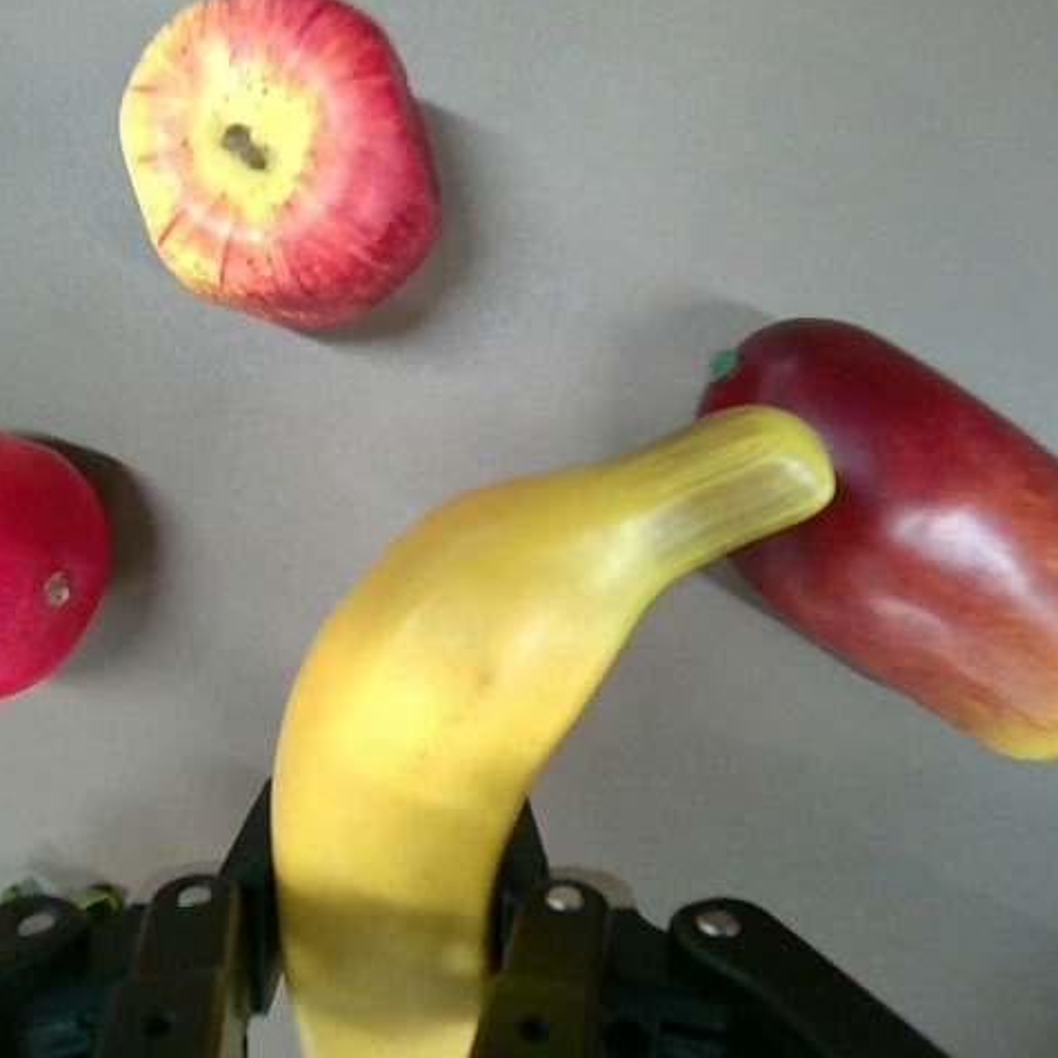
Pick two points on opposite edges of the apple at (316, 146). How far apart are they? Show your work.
True size ≈ 6.0 cm
Edge pixels: (140, 205), (416, 113)
Size in the image = √((416 - 140)² + (205 - 113)²) = 291 px
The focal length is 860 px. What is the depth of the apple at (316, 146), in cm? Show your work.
Distance = focal length × true size / size in the image = 860 × 6.0 / 291 = 17.7 cm
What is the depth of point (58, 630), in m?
0.223
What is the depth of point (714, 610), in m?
0.241
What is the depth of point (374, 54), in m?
0.170
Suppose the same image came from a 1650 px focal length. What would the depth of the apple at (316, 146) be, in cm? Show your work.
Distance = focal length × true size / size in the image = 1650 × 6.0 / 291 = 34.0 cm
